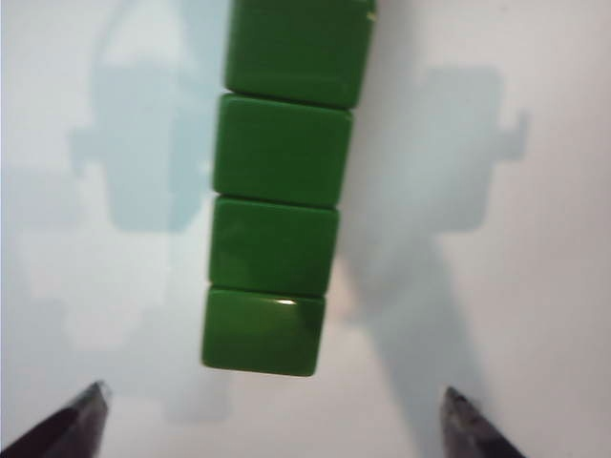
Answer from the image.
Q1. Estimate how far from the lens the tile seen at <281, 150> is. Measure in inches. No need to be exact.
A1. 6 in

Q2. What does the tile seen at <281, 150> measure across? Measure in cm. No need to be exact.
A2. 4 cm

